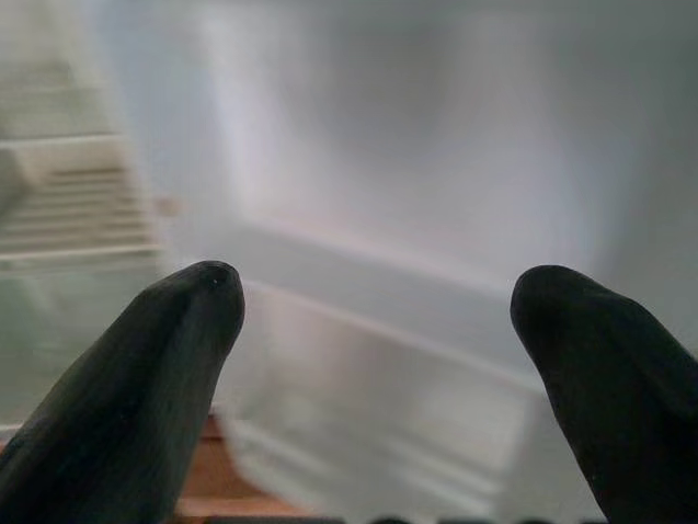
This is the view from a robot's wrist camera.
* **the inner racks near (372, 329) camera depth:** 0.285 m
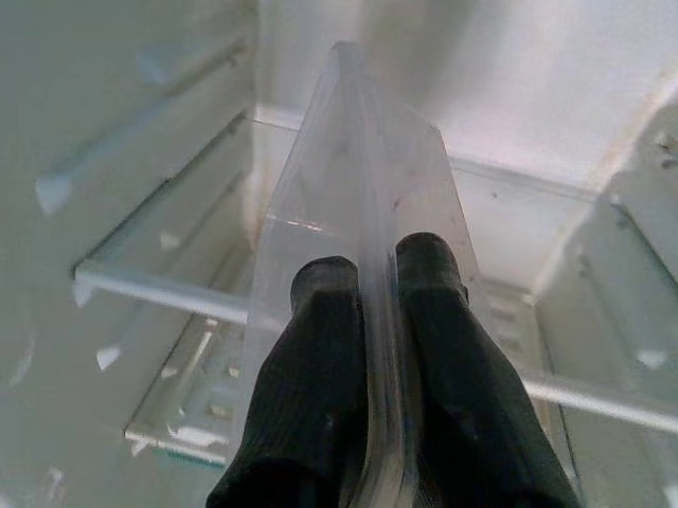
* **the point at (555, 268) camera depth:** 0.427 m
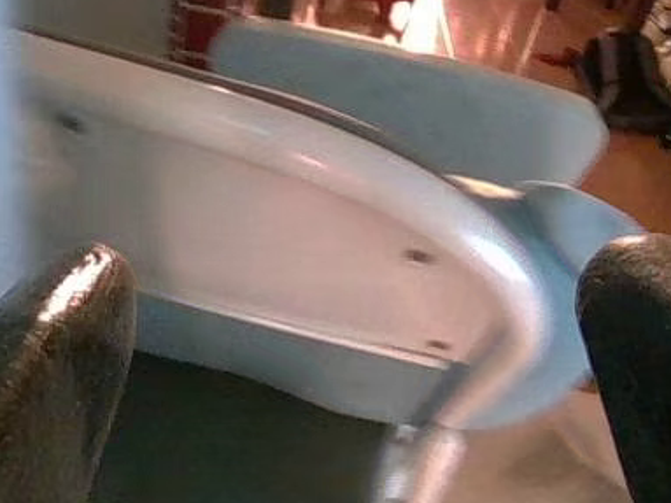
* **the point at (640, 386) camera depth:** 0.084 m
